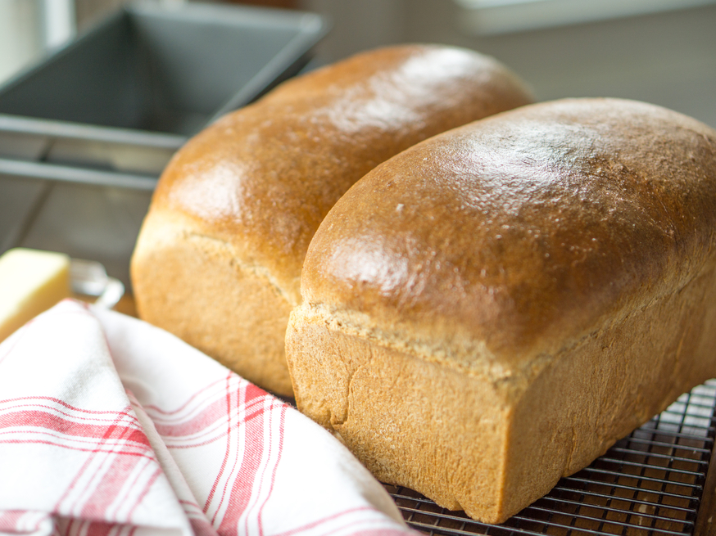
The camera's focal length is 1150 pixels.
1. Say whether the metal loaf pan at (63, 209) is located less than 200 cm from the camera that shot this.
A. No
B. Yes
B
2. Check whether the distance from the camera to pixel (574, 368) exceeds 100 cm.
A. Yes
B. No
B
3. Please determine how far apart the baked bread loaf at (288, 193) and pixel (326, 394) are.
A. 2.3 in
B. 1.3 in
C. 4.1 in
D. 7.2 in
C
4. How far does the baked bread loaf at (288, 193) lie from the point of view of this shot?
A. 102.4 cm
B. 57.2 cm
B
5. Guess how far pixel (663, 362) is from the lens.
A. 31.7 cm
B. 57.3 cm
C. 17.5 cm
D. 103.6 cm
B
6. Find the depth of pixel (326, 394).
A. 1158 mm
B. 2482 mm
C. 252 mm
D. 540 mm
D
